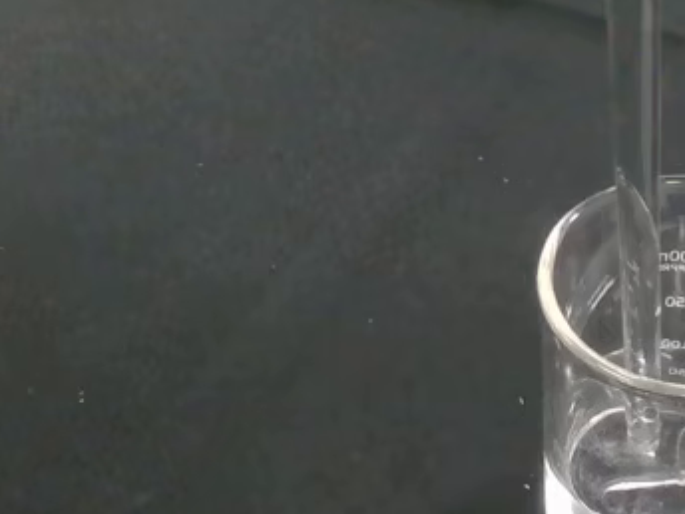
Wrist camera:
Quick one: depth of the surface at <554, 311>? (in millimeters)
approximately 264 millimetres
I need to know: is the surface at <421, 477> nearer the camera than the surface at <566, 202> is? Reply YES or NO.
YES
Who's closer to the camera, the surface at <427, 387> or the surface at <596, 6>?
the surface at <427, 387>
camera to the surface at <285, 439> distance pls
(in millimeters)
approximately 365 millimetres
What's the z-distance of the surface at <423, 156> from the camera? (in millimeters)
approximately 447 millimetres
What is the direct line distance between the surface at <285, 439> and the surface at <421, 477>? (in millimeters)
approximately 43 millimetres
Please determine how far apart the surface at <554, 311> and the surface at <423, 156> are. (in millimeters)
approximately 190 millimetres
